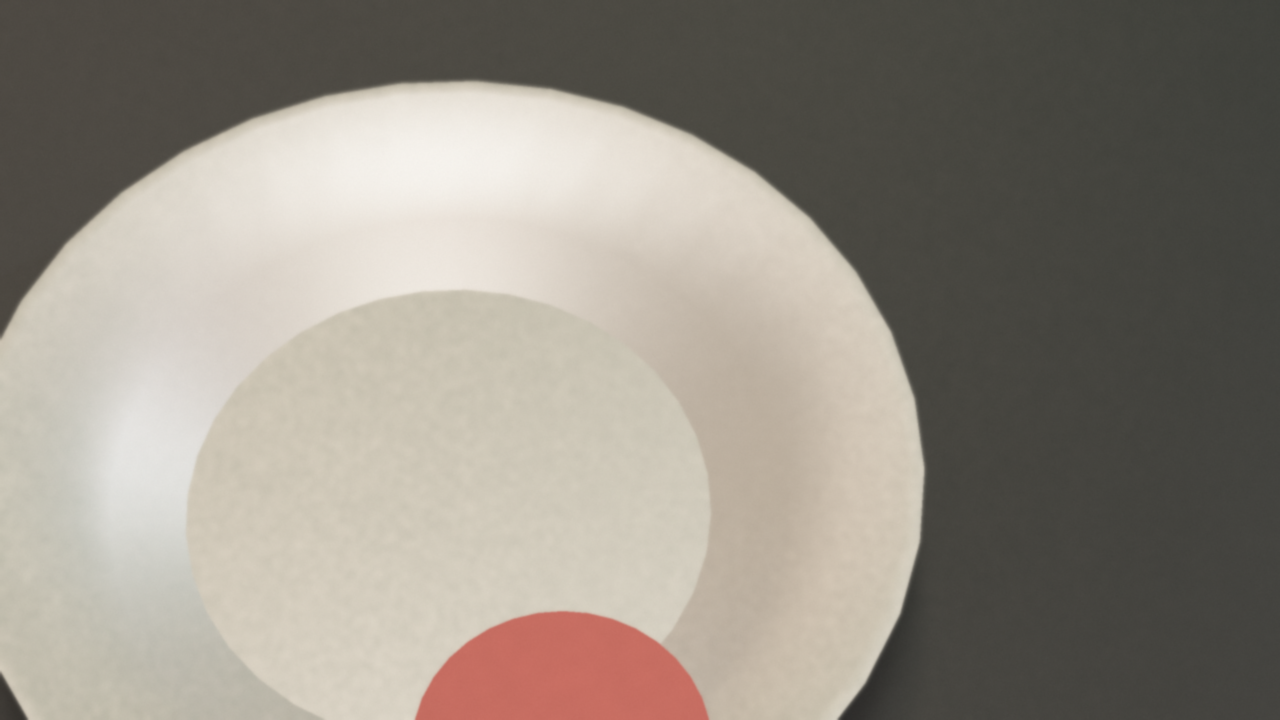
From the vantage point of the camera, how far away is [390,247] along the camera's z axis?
492 mm

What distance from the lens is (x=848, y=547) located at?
448 mm

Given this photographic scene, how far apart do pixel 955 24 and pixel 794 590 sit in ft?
0.484

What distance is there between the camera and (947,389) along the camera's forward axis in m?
0.487

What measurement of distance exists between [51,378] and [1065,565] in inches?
7.35

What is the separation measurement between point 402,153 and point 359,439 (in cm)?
5.9

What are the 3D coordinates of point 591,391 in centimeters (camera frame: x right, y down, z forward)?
(-0.9, 0.6, 48.0)

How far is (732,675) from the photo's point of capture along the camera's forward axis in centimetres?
44.0

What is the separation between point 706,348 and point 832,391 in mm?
28

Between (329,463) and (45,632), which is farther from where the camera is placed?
(329,463)

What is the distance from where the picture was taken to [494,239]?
494mm

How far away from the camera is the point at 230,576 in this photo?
0.457 metres

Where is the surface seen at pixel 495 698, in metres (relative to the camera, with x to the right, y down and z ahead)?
(-0.014, 0.034, 0.257)

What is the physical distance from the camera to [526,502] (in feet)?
1.531

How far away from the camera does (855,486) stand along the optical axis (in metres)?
0.455

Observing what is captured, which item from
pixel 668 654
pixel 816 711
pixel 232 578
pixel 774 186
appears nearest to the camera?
pixel 668 654

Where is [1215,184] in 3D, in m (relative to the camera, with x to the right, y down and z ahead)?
(0.116, -0.035, 0.516)

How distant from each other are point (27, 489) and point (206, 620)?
39 mm

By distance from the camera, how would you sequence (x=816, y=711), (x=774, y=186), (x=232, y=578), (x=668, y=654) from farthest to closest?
(x=774, y=186) → (x=232, y=578) → (x=816, y=711) → (x=668, y=654)

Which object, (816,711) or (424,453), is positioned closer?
(816,711)

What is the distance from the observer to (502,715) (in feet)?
0.841

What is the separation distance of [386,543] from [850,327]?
0.305 feet
